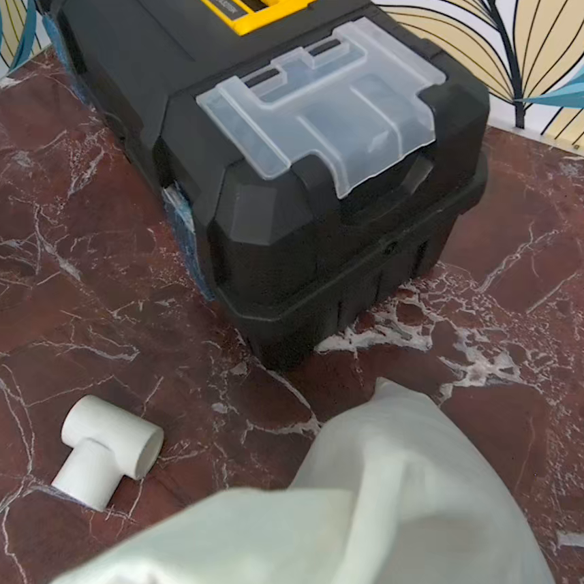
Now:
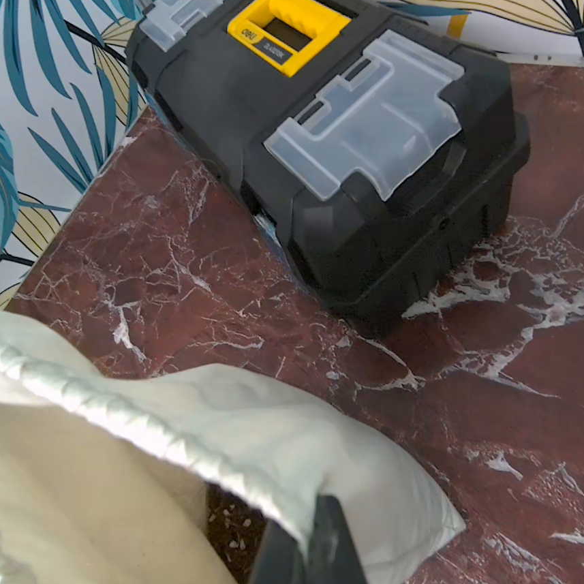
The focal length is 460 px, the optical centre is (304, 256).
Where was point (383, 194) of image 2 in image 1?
[340, 190]
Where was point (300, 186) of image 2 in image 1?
[237, 156]
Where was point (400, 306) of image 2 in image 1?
[314, 337]
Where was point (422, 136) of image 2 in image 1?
[395, 134]
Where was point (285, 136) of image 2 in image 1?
[226, 96]
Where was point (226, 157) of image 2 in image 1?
[142, 107]
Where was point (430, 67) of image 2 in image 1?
[408, 65]
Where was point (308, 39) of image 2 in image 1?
[267, 4]
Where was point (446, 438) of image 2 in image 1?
hidden
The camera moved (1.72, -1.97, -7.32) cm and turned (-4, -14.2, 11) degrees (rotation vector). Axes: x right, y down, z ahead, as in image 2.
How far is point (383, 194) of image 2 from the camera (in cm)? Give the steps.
Match in image 1: (340, 190)
Lens distortion: small
With the camera's turn undone = (340, 190) rotated by (4, 14.2, -11) degrees = (442, 135)
Shift in x = 442 - 383 = 59 px
Pixels from centre = 442 - 304 = 138 px
Depth = (focal length * move right - pixels from centre * move ahead) / shift = (460 * 1.72 - 138 * (-7.32)) / 59 = (791.2 - (-1010.16)) / 59 = 1801.36 / 59 = 30.5 cm
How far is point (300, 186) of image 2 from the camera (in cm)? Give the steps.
Match in image 1: (237, 156)
Lens distortion: small, but non-square pixels can throw off triangulation
Estimated depth ≈ 31.7 cm
